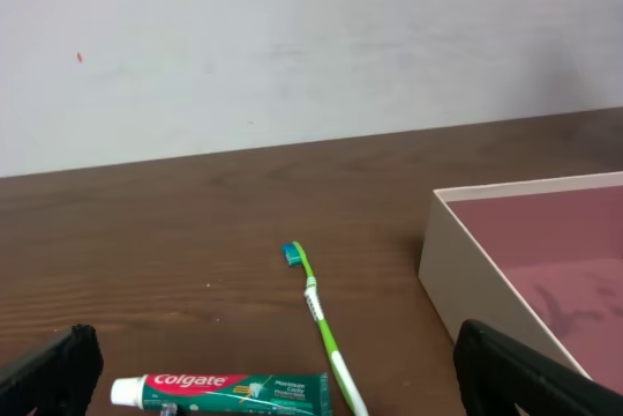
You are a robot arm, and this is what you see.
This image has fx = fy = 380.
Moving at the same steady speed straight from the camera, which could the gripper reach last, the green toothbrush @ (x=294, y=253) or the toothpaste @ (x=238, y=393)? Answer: the green toothbrush
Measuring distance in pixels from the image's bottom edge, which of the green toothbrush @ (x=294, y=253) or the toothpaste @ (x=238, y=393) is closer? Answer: the toothpaste
